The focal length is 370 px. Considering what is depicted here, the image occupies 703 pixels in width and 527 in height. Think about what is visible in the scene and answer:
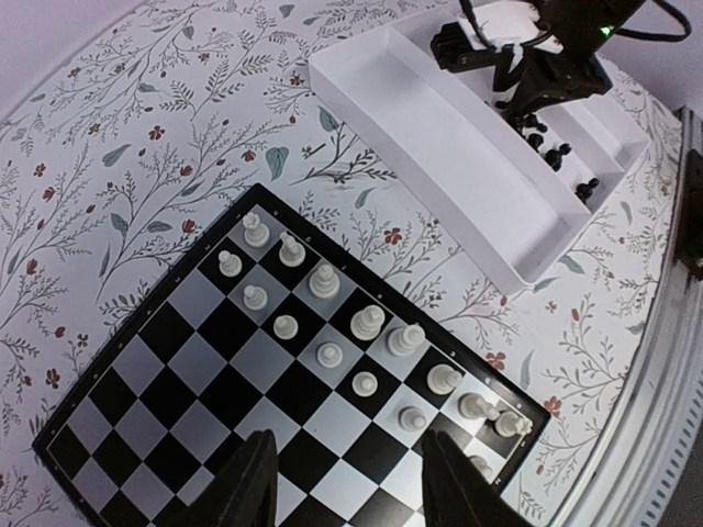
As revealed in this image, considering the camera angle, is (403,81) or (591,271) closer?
(591,271)

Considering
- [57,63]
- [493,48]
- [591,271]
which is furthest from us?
[57,63]

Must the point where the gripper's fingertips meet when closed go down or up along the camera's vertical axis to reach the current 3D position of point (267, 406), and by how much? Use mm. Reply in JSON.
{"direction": "down", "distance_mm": 42}

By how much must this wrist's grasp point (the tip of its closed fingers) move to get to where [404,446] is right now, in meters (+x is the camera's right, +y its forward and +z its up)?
(0.036, 0.124, -0.068)

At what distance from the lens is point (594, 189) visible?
29.7cm

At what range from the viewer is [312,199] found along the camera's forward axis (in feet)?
0.950

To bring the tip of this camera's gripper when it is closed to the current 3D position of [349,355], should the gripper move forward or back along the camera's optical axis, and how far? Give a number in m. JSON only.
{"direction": "forward", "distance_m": 0.142}

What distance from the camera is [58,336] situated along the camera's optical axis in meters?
0.239

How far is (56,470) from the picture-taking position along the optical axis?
0.190m

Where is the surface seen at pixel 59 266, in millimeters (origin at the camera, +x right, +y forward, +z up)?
(-250, 258, -6)

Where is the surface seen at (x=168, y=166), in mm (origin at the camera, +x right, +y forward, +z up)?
(-156, 294, 80)

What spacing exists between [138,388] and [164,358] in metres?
0.029

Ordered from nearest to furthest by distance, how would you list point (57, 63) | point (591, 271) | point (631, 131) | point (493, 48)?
1. point (493, 48)
2. point (591, 271)
3. point (631, 131)
4. point (57, 63)

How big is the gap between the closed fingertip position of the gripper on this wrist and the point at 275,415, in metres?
0.143

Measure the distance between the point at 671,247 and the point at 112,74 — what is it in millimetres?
648

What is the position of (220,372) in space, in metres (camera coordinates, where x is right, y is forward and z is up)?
(-0.083, 0.227, -0.074)

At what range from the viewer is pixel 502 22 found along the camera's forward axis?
0.216m

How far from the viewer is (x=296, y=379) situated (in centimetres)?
22.8

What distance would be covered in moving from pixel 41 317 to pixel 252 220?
0.699ft

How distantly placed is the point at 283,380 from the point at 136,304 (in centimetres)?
13.0

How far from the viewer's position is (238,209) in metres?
0.267

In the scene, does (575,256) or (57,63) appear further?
(57,63)

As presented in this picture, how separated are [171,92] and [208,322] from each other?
9.48 inches

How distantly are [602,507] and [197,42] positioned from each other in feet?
1.990

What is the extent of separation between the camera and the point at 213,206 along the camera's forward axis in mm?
283

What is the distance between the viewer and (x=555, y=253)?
27.1 cm

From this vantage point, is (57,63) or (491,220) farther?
(57,63)
